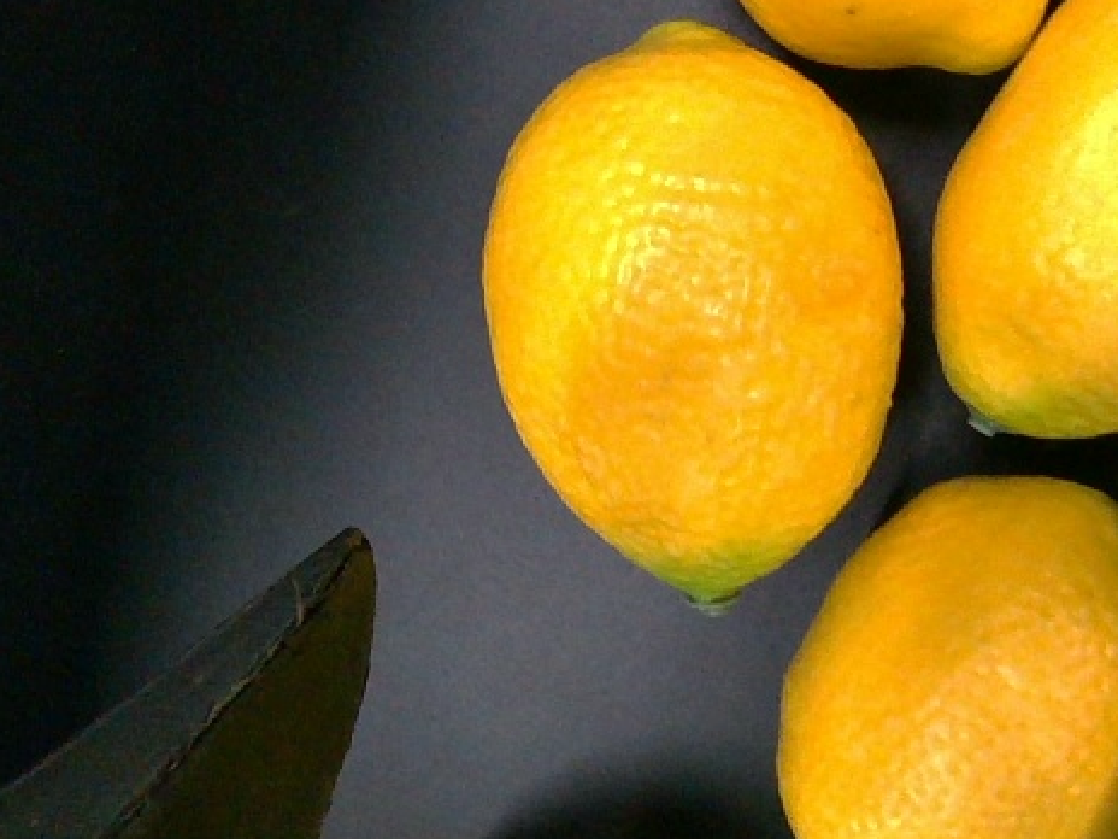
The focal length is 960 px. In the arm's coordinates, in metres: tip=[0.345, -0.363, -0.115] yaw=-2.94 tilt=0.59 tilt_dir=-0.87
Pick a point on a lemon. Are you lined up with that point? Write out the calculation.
Lemon: pixel (697, 271)
Going straight down, the gripper lands at: (821, 515)
Offset right in the picture ≈ -0.015 m
Offset up in the picture ≈ 0.034 m
Picture right, in the arm's axes = (cos(yaw), sin(yaw)) = (cos(-2.94), sin(-2.94)) = (-0.980, -0.200)
Picture up, in the arm's axes = (-sin(yaw), cos(yaw)) = (0.200, -0.980)
Move = offset right · picture right + offset up · picture up = -0.015 · (-0.980, -0.200) + 0.034 · (0.200, -0.980) = (0.021, -0.030) m
New position = tip + move = (0.345, -0.363) + (0.021, -0.030) = (0.366, -0.393) m
Distance to move = √(0.021² + (-0.030)²) = 0.037 m
Lined up (within 0.02 m)? 0.037 ≥ 0.02, so no
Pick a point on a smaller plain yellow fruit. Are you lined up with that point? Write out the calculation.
Smaller plain yellow fruit: pixel (981, 707)
Going straight down, the gripper lands at: (821, 515)
Offset right in the picture ≈ 0.021 m
Offset up in the picture ≈ -0.025 m
Picture right, in the arm's axes = (cos(yaw), sin(yaw)) = (cos(-2.94), sin(-2.94)) = (-0.980, -0.200)
Picture up, in the arm's axes = (-sin(yaw), cos(yaw)) = (0.200, -0.980)
Move = offset right · picture right + offset up · picture up = 0.021 · (-0.980, -0.200) + (-0.025) · (0.200, -0.980) = (-0.026, 0.020) m
New position = tip + move = (0.345, -0.363) + (-0.026, 0.020) = (0.319, -0.343) m
Distance to move = √((-0.026)² + 0.020²) = 0.033 m
Lined up (within 0.02 m)? 0.033 ≥ 0.02, so no
